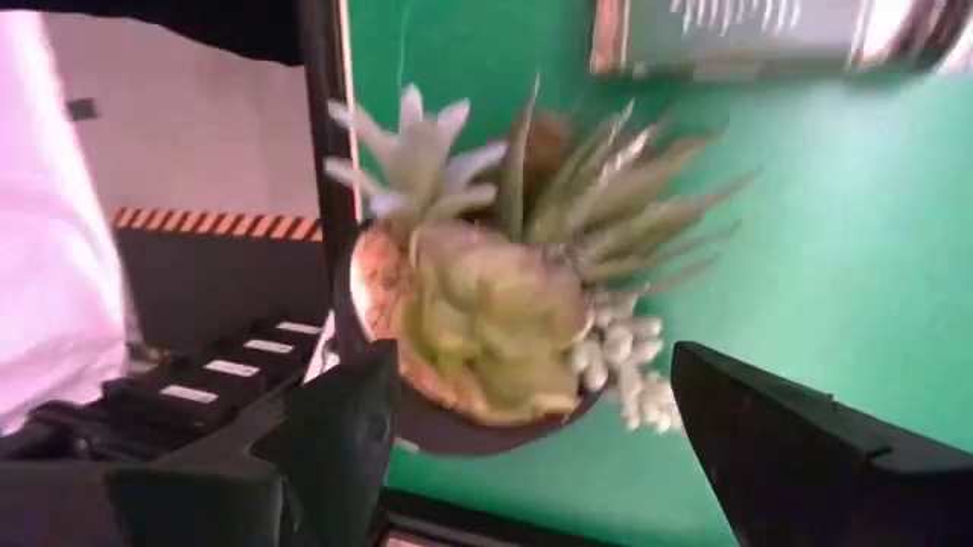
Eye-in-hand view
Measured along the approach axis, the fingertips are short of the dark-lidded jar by 9.6 cm.
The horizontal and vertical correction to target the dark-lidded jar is 6.4 cm right and 7.3 cm up.
